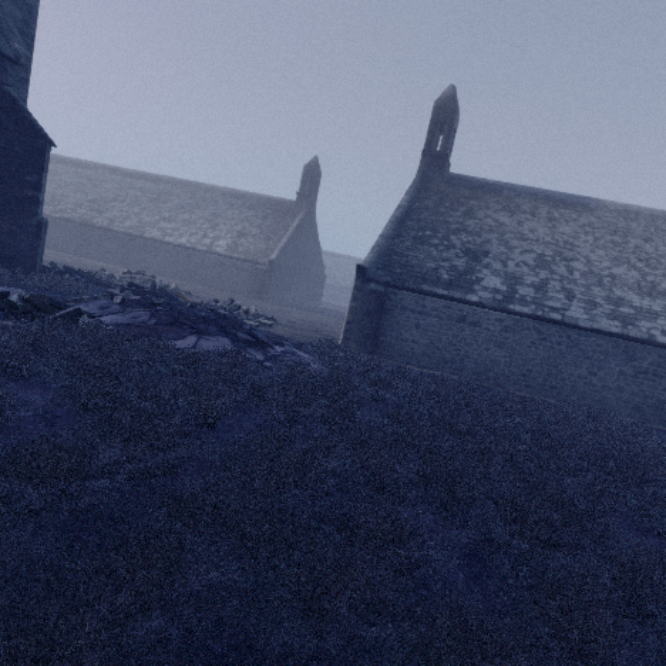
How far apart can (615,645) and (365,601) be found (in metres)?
1.75

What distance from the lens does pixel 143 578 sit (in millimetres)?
2574

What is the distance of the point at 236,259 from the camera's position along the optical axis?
37.3 metres

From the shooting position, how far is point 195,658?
7.77 feet

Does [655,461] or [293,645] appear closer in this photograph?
[293,645]

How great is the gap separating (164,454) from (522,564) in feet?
11.5

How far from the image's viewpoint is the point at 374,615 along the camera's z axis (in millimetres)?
2757

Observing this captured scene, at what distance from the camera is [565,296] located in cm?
1662

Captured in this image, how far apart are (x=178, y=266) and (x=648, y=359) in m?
34.0

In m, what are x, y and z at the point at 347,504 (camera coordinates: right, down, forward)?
(0.15, 1.64, 4.25)

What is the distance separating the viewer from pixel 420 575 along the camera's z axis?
11.0 feet

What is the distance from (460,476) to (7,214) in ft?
57.1

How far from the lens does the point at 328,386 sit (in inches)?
333

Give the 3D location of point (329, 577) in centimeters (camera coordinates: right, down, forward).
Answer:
(-2, 160, 289)

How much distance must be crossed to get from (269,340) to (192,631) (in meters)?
11.2

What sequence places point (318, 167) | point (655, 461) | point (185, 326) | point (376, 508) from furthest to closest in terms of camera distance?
point (318, 167)
point (185, 326)
point (655, 461)
point (376, 508)

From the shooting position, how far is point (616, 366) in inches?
607

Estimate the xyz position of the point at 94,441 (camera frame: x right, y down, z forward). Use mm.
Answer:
(-2187, 1020, 4381)

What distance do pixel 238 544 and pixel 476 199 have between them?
2121 cm

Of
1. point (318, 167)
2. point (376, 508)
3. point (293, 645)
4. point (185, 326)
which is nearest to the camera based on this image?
point (293, 645)

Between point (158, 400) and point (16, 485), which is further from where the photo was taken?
point (158, 400)

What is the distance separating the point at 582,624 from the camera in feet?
8.84

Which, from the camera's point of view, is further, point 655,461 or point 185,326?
point 185,326
